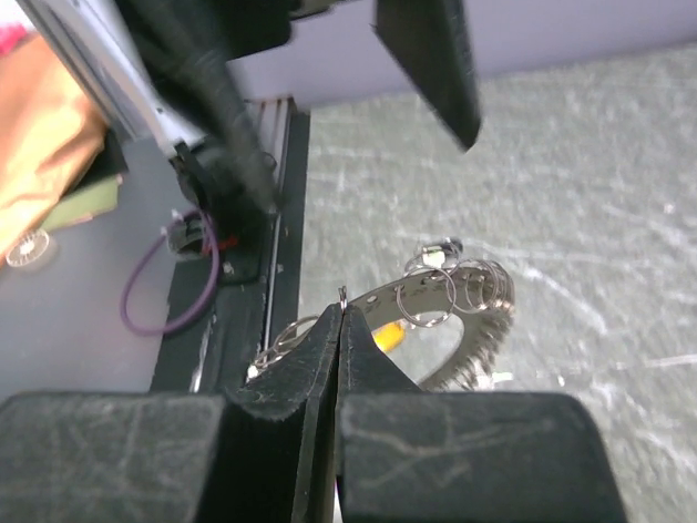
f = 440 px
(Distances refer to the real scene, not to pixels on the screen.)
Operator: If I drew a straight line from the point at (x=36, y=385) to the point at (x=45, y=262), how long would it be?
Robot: 198 millimeters
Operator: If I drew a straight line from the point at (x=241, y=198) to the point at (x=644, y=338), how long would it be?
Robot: 458 millimeters
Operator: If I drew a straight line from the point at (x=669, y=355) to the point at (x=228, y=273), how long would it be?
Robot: 470 millimeters
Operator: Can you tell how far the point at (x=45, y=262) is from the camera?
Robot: 616 millimeters
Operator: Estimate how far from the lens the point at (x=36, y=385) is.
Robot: 495 millimeters
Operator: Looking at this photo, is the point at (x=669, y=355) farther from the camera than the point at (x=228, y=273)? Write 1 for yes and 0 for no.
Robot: 0
